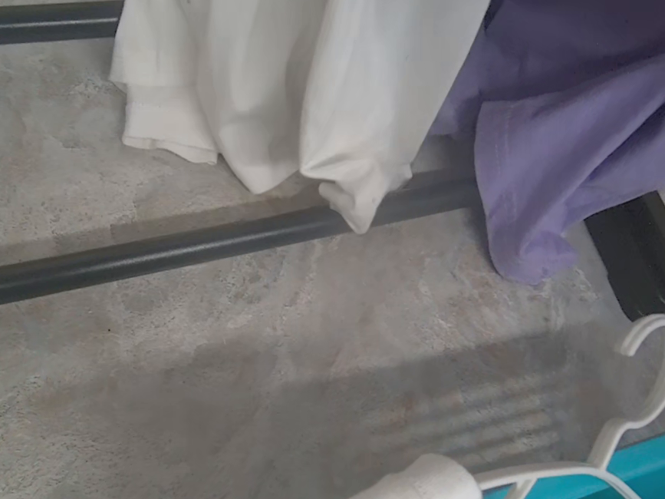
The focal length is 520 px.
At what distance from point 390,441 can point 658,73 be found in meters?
0.24

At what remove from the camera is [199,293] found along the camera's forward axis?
0.30m

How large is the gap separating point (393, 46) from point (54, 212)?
203 mm

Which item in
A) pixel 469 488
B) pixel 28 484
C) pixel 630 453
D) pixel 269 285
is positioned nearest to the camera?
pixel 469 488

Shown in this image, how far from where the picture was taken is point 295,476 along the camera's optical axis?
0.929 feet

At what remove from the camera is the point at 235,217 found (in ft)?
1.10

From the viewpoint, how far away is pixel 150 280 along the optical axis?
0.971 feet

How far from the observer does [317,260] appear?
1.137 ft

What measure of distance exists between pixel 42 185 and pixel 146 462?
16.7 cm

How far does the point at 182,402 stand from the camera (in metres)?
0.27

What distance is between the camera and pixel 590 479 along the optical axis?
0.23 metres

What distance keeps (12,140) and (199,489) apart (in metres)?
0.23

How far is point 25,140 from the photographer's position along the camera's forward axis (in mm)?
301

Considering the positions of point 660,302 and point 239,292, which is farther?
point 660,302

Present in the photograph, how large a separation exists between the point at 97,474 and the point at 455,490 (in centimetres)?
18.0

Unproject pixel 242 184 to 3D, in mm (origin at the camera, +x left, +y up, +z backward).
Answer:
(63, 38, -347)

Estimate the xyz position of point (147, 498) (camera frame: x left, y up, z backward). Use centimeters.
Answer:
(9.9, -12.4, -24.6)

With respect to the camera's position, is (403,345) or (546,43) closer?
(403,345)

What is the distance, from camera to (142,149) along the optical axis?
0.33m

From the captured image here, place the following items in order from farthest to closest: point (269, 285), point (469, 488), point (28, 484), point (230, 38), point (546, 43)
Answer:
point (546, 43)
point (269, 285)
point (230, 38)
point (28, 484)
point (469, 488)

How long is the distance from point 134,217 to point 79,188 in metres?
0.04

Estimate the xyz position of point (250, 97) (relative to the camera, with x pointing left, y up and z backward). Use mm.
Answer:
(51, 80, -313)

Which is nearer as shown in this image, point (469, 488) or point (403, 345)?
point (469, 488)
